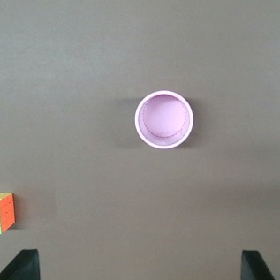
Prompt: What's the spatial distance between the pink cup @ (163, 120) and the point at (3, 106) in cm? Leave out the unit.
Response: 29.3

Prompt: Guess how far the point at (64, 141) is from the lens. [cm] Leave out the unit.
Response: 64.2

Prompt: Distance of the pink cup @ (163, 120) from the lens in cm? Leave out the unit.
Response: 61.4

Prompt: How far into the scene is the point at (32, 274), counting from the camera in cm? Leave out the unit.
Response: 14.7

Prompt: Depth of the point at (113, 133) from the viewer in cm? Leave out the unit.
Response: 63.4

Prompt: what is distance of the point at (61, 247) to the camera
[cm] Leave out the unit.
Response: 67.0

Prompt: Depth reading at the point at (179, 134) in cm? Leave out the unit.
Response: 58.6

